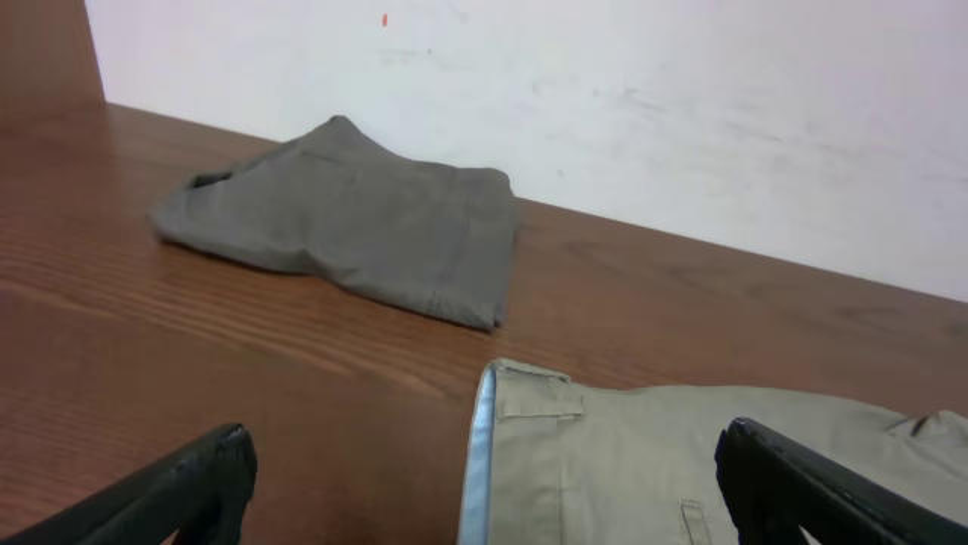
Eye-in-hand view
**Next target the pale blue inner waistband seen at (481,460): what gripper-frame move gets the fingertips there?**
Left: 0.3 cm, down: 14.6 cm, forward: 13.3 cm

